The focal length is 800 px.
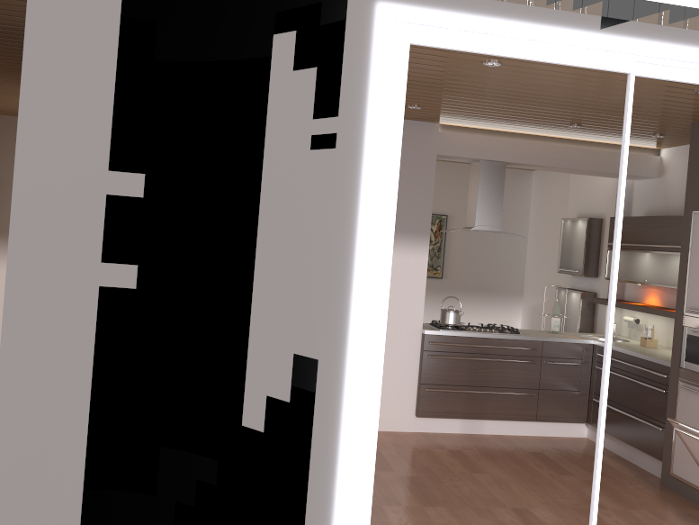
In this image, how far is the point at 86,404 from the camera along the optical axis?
3.15 m

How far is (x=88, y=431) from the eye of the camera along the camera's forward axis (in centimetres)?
315

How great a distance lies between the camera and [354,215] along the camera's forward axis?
330cm

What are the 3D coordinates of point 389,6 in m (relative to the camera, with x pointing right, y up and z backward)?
(0.16, 1.06, -3.29)

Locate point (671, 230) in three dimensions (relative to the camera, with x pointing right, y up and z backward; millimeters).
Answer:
(2656, 267, -6513)

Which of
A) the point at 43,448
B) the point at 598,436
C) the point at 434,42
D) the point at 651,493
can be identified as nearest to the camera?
the point at 43,448

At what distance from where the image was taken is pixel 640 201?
7.60m

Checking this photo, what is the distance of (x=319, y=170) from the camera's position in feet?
10.7

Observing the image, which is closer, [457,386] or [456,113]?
[456,113]

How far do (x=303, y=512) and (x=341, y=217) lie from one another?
1.23 meters

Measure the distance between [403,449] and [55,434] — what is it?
3.69 m

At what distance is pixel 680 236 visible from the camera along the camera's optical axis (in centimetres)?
638

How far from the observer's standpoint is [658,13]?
3507mm

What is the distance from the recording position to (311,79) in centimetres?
324

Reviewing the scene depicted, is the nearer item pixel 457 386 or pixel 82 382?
pixel 82 382

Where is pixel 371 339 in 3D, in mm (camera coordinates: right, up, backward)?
(92, -325, -3360)

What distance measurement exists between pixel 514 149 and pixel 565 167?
51cm

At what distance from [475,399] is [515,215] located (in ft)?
12.4

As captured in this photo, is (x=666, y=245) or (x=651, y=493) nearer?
(x=651, y=493)

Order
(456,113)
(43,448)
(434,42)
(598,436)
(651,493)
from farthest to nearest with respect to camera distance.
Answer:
1. (456,113)
2. (651,493)
3. (598,436)
4. (434,42)
5. (43,448)

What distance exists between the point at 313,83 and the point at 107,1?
0.85 metres

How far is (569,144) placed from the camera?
282 inches

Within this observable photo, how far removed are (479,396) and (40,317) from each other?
15.2ft
